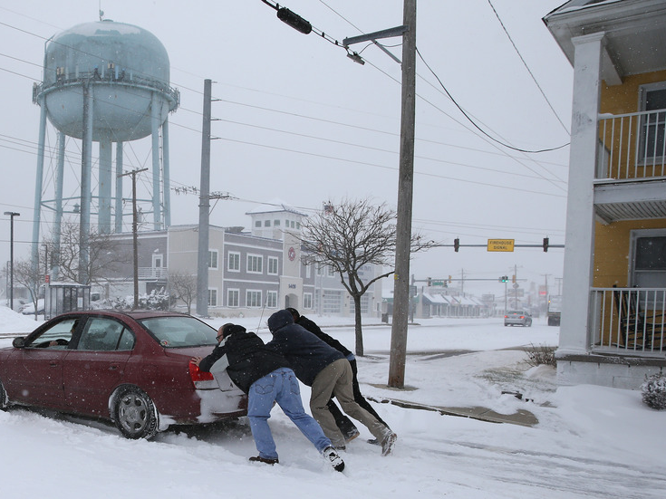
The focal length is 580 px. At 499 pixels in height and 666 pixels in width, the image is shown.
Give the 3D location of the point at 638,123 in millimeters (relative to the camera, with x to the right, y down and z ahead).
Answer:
(5790, -2388, 11095)

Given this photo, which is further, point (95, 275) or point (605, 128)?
point (95, 275)

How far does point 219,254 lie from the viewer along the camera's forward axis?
46.5m

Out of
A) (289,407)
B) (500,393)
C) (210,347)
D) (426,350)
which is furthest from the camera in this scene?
(426,350)

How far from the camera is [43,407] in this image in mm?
6884

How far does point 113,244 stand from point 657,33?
3897 cm

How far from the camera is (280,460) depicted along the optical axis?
5.84 metres

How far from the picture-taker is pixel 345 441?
6342 mm

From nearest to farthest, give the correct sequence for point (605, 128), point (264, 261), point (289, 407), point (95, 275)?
point (289, 407) < point (605, 128) < point (95, 275) < point (264, 261)

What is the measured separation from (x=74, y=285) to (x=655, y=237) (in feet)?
80.2

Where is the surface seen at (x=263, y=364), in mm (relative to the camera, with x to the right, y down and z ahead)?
(-672, 1108, 5581)

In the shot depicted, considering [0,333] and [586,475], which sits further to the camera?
[0,333]

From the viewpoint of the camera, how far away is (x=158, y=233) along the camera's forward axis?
49117 millimetres

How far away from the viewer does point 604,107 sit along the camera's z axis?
1268cm

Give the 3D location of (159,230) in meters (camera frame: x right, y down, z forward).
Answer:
(-14.90, -1.63, 49.52)

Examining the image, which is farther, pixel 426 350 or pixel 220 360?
pixel 426 350

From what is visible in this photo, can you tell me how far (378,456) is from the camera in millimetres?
6058

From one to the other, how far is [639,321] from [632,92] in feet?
15.7

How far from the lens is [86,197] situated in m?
42.4

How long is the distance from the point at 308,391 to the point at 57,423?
13.2 ft

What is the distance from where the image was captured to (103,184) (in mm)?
49056

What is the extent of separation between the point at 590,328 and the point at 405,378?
12.0 feet

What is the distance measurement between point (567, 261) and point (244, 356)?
7183 mm
